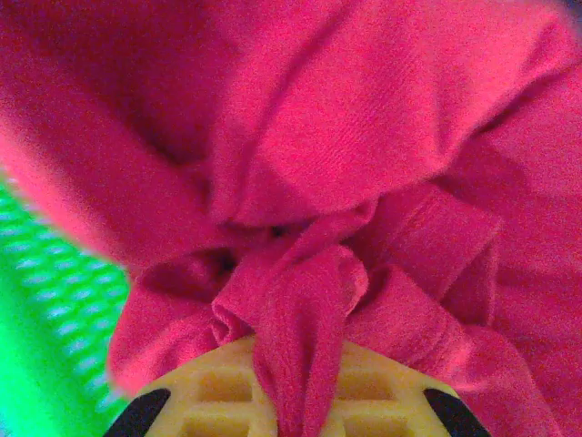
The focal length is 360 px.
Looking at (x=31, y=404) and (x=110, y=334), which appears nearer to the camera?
(x=31, y=404)

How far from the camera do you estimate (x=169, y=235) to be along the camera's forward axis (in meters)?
0.093

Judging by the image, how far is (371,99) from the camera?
0.089 m

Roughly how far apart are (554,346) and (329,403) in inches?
3.94

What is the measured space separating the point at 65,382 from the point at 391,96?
0.136m

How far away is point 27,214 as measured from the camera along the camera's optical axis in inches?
5.46

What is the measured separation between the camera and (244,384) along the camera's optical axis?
2.72 inches

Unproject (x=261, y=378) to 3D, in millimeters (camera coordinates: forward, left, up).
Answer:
(68, 6, -31)

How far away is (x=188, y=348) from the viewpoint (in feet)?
0.318

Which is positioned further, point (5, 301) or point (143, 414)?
point (5, 301)

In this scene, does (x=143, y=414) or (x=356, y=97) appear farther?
(x=356, y=97)

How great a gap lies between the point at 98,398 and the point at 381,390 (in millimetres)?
104

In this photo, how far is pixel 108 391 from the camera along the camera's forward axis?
4.87 inches

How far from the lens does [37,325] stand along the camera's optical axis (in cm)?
12.2

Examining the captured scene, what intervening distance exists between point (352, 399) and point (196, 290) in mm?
54

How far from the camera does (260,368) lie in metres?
0.070

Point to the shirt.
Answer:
(364, 118)

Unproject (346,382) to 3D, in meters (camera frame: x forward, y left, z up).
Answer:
(0.070, -0.010, -0.033)
